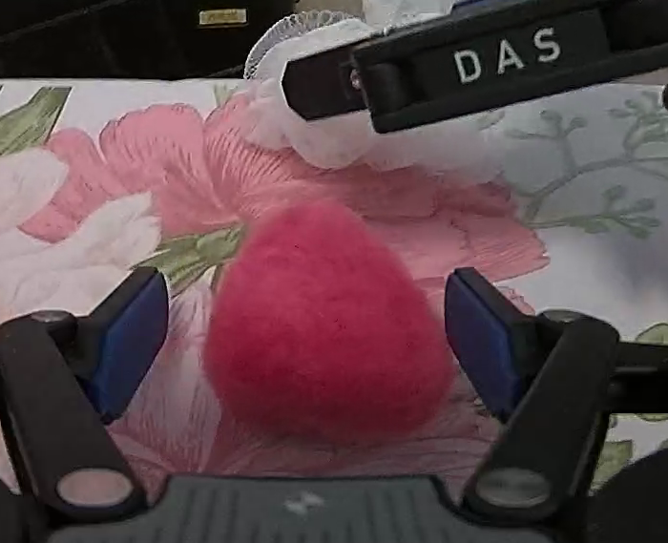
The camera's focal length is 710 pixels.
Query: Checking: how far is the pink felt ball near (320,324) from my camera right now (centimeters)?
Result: Around 15.5 cm.
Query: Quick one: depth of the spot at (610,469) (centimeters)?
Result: 17.2 cm.
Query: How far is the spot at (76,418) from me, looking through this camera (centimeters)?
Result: Roughly 7.6 cm.
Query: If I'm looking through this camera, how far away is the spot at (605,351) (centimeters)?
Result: Somewhere near 9.5 cm.
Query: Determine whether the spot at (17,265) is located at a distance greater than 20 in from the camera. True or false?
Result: false
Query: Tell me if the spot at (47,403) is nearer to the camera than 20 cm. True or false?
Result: true
